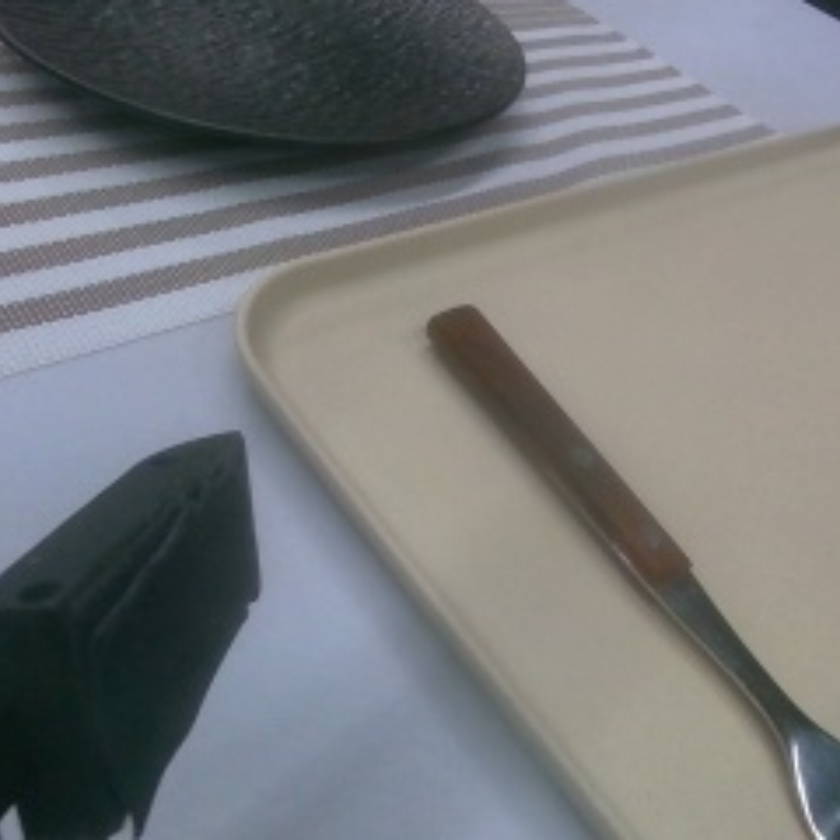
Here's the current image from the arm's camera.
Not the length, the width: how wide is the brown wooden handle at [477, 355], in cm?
About 1.5 cm, judging by the image.
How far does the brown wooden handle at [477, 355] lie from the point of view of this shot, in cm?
It's about 21.4 cm away.
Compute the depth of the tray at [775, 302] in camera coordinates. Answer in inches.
Maybe 11.3 in.
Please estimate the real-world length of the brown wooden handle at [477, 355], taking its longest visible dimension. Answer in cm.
Maybe 9.8 cm.
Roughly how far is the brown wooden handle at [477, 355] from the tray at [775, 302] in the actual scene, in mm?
Best guess: 135 mm.
